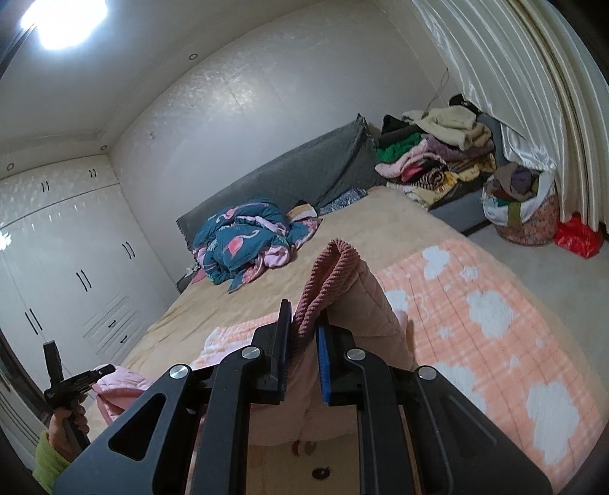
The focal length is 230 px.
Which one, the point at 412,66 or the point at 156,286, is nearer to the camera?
the point at 412,66

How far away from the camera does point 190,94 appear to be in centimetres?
196.0

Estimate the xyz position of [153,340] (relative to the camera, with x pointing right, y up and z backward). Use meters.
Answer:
(-0.926, -0.563, -1.145)

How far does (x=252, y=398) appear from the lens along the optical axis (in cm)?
6.3

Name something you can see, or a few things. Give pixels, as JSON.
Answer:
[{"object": "full basket", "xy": [522, 206]}]

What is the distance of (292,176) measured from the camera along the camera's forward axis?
80.28 inches

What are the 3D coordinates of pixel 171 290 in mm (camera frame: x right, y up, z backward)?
(-1801, -569, -2790)

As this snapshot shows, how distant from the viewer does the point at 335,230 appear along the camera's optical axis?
1.37m

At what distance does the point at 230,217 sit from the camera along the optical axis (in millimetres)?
1617

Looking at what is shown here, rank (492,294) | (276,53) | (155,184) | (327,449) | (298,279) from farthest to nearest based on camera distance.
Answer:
(155,184)
(276,53)
(298,279)
(492,294)
(327,449)

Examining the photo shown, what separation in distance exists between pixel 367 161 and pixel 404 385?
204.2 centimetres

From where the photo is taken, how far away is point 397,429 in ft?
0.14

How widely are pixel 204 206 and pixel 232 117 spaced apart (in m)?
0.99

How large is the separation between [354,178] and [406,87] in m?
1.17

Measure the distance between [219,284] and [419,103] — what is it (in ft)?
7.91

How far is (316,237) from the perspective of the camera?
1.44 metres

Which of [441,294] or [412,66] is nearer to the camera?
[441,294]

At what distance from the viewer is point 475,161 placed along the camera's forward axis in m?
1.21
